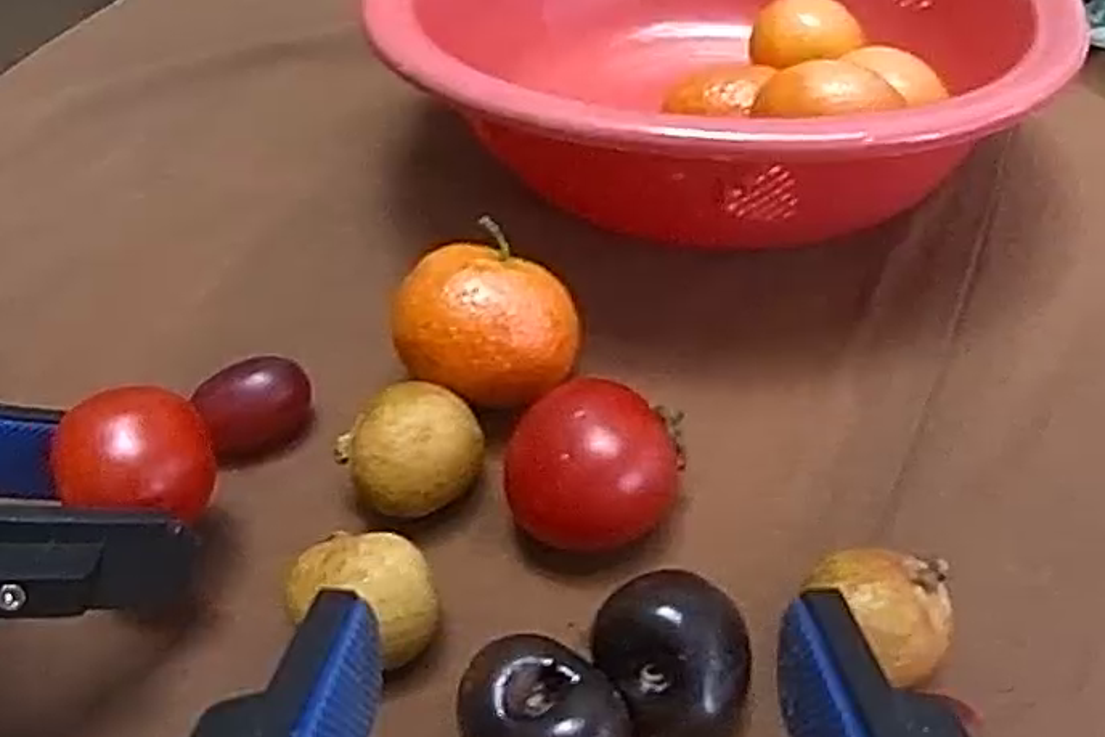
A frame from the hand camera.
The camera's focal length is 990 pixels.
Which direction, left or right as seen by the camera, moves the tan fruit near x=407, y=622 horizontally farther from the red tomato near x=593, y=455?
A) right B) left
B) left
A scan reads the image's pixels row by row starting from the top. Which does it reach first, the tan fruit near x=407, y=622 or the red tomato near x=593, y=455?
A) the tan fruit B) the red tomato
B) the red tomato
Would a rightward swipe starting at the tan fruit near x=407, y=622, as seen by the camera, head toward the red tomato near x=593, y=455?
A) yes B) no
A) yes
